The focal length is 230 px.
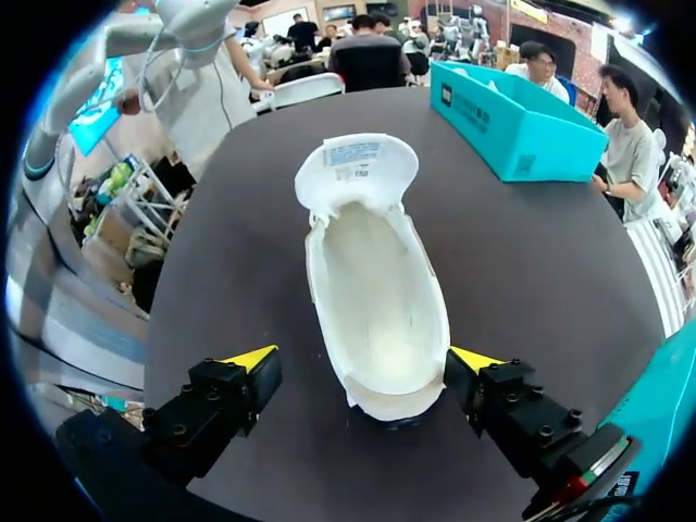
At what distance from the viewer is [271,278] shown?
274 mm

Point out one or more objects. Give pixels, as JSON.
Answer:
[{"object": "shoe", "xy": [376, 284]}]

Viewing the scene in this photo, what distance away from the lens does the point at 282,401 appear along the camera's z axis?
197 millimetres

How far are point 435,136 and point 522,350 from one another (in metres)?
0.422

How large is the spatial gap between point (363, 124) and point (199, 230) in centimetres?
42.3

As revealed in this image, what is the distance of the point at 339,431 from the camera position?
17.9 centimetres

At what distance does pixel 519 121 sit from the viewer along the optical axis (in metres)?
0.221

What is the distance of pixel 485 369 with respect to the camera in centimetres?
7.4

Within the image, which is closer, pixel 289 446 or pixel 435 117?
pixel 289 446

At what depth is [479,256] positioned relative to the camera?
0.838ft

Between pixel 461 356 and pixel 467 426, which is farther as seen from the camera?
pixel 467 426

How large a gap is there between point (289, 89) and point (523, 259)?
1.279 meters

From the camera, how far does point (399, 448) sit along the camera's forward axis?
16.4 centimetres

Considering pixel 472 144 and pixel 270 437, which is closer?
pixel 270 437

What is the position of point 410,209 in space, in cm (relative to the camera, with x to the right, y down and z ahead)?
(6.5, -8.0, 30.5)

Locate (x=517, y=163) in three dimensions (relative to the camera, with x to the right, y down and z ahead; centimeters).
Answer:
(25.0, -16.9, 28.3)

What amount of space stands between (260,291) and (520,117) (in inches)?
16.97

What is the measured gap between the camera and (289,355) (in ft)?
0.730
